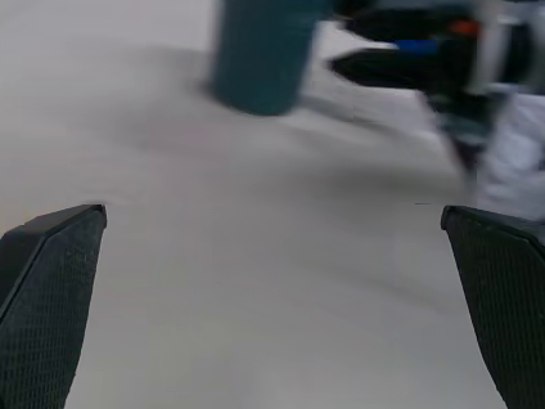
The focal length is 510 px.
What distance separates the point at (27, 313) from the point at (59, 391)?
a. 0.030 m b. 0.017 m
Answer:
b
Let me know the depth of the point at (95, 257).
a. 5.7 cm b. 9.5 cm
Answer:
b
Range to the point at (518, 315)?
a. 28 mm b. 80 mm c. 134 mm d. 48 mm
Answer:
b
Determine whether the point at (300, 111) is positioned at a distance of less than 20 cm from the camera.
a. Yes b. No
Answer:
b
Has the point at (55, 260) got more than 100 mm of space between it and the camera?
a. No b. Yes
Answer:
a
